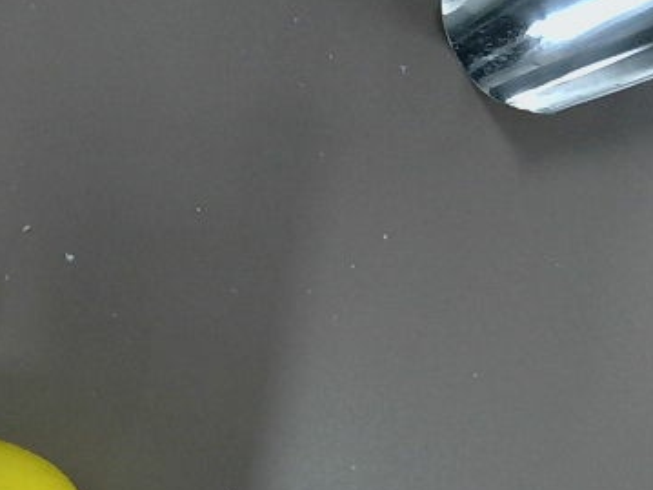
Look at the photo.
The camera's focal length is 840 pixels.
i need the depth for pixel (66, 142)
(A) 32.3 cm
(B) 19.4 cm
(A) 32.3 cm
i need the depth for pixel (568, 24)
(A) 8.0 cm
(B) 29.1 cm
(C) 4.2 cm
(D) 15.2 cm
(B) 29.1 cm
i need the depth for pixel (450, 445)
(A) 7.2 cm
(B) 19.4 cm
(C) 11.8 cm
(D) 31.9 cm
(D) 31.9 cm
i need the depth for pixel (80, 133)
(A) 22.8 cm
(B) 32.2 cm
(B) 32.2 cm
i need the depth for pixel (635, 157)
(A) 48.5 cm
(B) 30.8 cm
(B) 30.8 cm
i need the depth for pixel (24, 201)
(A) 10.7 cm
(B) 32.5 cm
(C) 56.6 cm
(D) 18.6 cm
(B) 32.5 cm
